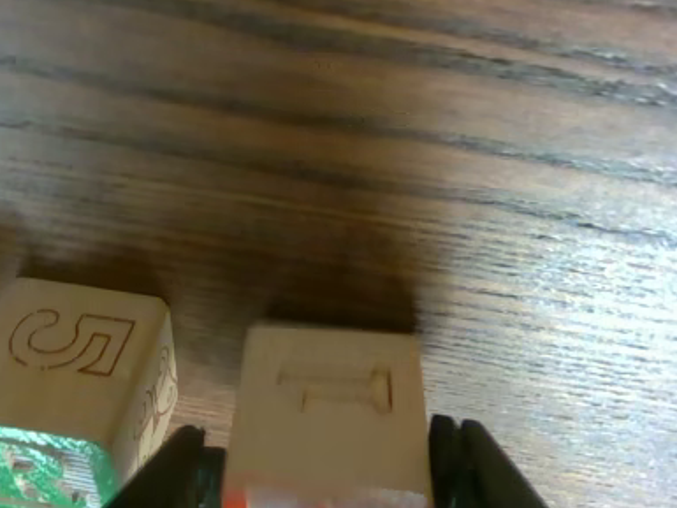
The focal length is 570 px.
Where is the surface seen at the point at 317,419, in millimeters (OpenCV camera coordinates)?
(-3, 24, 84)

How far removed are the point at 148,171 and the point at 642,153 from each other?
7.0cm

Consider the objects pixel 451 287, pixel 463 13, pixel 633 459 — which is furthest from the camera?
pixel 633 459

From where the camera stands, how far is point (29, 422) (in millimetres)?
80

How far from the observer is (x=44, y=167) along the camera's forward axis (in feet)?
0.28

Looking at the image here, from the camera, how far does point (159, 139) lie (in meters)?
0.08

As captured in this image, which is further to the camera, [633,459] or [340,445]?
[633,459]

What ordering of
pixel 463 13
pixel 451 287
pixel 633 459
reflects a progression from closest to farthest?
pixel 463 13, pixel 451 287, pixel 633 459

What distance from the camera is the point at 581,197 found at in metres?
0.08

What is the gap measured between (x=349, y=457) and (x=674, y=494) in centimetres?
8.8

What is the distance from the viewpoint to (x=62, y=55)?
7.5 cm

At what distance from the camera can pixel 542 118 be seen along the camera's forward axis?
77 mm

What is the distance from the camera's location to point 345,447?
0.266ft

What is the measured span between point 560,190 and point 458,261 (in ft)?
0.06

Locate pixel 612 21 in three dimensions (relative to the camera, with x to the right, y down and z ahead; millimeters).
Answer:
(32, -27, 69)

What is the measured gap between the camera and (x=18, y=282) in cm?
10.0

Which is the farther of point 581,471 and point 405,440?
point 581,471

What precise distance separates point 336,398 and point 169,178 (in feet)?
0.14

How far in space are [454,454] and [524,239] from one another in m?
0.03

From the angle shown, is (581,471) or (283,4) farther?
(581,471)

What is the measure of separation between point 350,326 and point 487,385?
30 millimetres

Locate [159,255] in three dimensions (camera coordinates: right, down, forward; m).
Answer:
(-0.031, 0.000, 0.096)

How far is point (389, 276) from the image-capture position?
0.312ft
